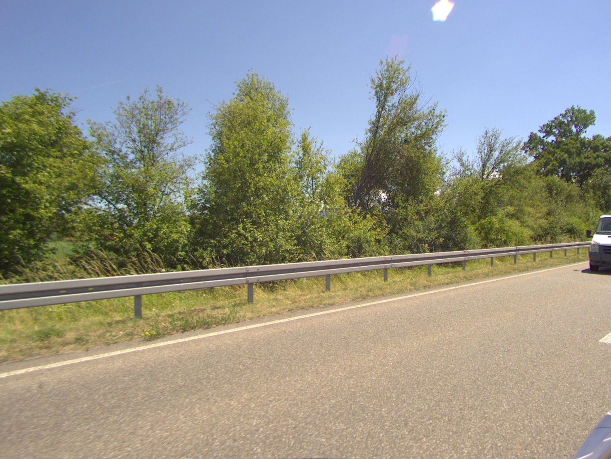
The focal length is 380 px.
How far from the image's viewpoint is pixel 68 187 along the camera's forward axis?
32.7 feet

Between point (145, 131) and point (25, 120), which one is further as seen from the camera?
point (25, 120)

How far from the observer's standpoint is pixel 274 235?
11179mm

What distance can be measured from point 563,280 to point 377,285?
5597 millimetres

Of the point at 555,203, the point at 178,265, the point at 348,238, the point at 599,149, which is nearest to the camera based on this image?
the point at 178,265

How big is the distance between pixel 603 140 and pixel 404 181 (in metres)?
40.2

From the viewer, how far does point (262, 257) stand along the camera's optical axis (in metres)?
11.7

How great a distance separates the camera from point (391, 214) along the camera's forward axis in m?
18.2

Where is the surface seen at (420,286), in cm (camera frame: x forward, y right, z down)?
(918, 280, 133)

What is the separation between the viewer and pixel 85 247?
9138mm

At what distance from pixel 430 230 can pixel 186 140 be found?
10772 millimetres

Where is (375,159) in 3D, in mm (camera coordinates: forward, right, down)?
(18600, 3495, -3334)

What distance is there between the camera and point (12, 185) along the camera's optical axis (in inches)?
425

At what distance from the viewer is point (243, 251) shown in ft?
37.1

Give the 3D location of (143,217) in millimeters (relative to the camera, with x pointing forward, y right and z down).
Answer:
(9702, -4095, -286)

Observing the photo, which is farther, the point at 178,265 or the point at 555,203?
the point at 555,203

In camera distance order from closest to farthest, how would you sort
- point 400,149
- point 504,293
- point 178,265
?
point 504,293 < point 178,265 < point 400,149

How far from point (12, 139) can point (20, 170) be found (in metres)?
0.87

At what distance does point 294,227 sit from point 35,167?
26.1 feet

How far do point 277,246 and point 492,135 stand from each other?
2066cm

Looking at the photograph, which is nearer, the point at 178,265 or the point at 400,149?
the point at 178,265

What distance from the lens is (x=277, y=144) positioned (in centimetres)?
1434

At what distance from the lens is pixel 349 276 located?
11.8 m
